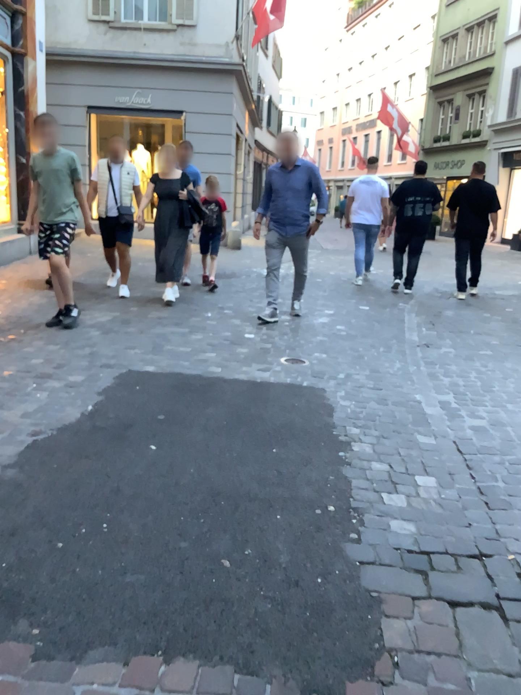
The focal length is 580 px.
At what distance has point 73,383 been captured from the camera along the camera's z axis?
3.48 metres

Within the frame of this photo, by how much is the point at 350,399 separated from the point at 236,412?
76cm

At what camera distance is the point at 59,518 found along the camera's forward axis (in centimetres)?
206

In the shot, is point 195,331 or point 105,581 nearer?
point 105,581

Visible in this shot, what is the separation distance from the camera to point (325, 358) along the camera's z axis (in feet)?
14.2

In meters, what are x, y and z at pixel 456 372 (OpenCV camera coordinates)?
(1.43, 0.23, 4.23)

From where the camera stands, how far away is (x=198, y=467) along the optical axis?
8.24 ft

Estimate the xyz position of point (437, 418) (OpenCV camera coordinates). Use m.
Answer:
(1.01, 0.44, 3.31)

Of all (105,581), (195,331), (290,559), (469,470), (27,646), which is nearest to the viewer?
(27,646)

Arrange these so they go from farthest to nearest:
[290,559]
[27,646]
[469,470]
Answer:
[469,470], [290,559], [27,646]

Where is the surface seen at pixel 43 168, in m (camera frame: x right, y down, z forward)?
(-1.76, -1.40, 4.74)

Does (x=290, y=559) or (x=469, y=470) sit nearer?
(x=290, y=559)

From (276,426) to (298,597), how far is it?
1.31m

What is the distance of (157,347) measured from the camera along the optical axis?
170 inches

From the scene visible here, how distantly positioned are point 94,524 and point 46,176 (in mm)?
3539

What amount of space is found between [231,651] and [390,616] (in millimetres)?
483

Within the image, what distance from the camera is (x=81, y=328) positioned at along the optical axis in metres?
4.77

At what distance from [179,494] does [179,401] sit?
3.41 feet

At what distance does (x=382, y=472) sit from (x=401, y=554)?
0.62 meters

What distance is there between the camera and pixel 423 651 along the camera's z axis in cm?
158

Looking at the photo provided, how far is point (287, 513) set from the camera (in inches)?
86.7

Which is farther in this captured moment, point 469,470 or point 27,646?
point 469,470

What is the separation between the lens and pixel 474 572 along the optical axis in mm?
1934
